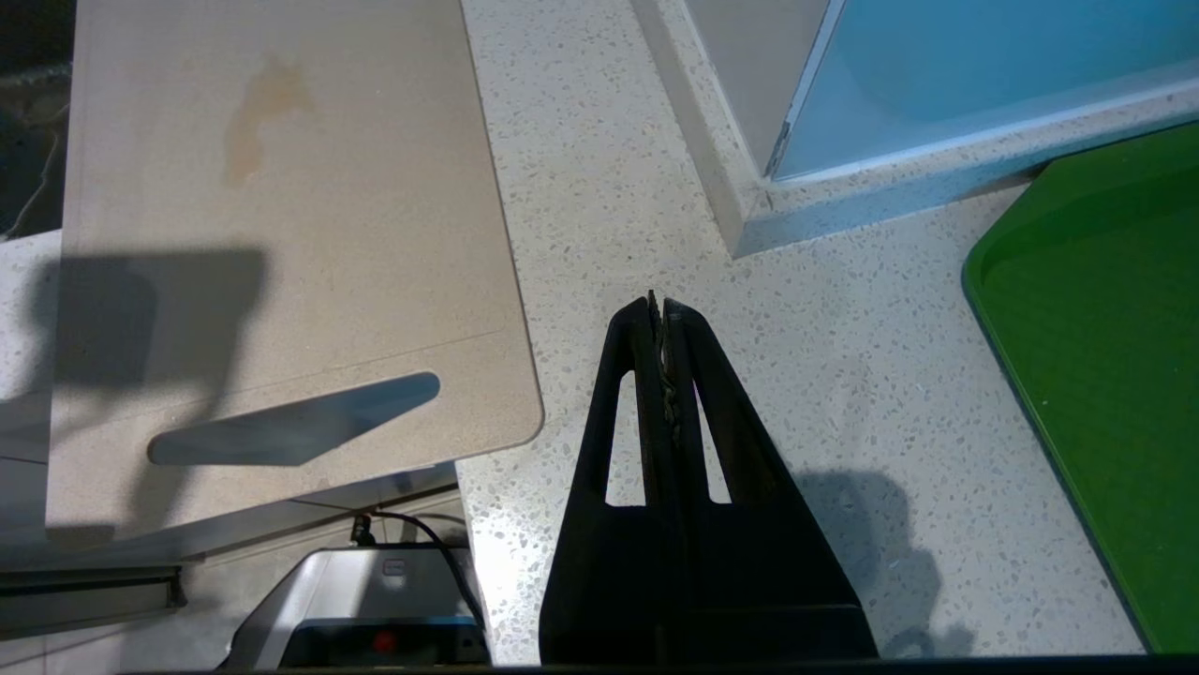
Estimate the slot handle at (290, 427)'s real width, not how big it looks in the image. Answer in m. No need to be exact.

0.03 m

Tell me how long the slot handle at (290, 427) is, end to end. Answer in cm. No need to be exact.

14 cm

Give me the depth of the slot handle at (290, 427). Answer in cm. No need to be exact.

31 cm

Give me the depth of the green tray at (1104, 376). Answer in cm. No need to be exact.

30 cm

